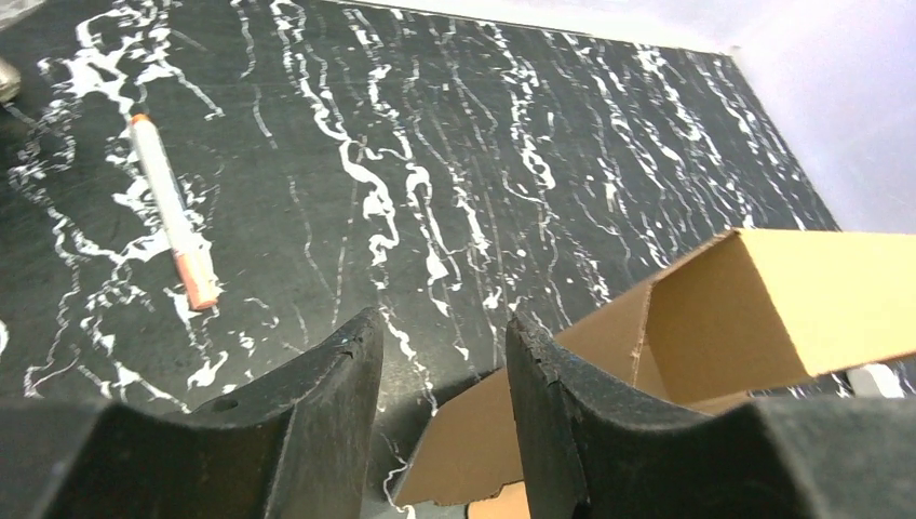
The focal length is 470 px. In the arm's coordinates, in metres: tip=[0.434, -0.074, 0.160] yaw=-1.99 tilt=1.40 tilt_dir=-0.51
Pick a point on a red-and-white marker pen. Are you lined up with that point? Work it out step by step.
Red-and-white marker pen: at (189, 251)
Going straight down, the gripper lands at: (331, 404)
Gap right in the picture: about -0.089 m
Gap up in the picture: about 0.071 m
Picture right, in the arm's axes = (cos(yaw), sin(yaw)) = (cos(-1.99), sin(-1.99)) = (-0.407, -0.913)
Picture up, in the arm's axes = (-sin(yaw), cos(yaw)) = (0.913, -0.407)
Move = gap right * picture right + gap up * picture up = -0.089 * (-0.407, -0.913) + 0.071 * (0.913, -0.407) = (0.101, 0.052) m
New position = tip + move = (0.434, -0.074) + (0.101, 0.052) = (0.535, -0.022) m
Distance to move = sqrt(0.101^2 + 0.052^2) = 0.114 m
Lined up (within 0.02 m)? 0.114 >= 0.02, so no
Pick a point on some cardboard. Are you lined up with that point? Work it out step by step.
Cardboard: at (780, 307)
Going straight down, the gripper lands at: (331, 404)
Gap right in the picture: about 0.121 m
Gap up in the picture: about 0.012 m
Picture right, in the arm's axes = (cos(yaw), sin(yaw)) = (cos(-1.99), sin(-1.99)) = (-0.407, -0.913)
Picture up, in the arm's axes = (-sin(yaw), cos(yaw)) = (0.913, -0.407)
Move = gap right * picture right + gap up * picture up = 0.121 * (-0.407, -0.913) + 0.012 * (0.913, -0.407) = (-0.038, -0.115) m
New position = tip + move = (0.434, -0.074) + (-0.038, -0.115) = (0.396, -0.189) m
Distance to move = sqrt((-0.038)^2 + (-0.115)^2) = 0.121 m
Lined up (within 0.02 m)? 0.121 >= 0.02, so no
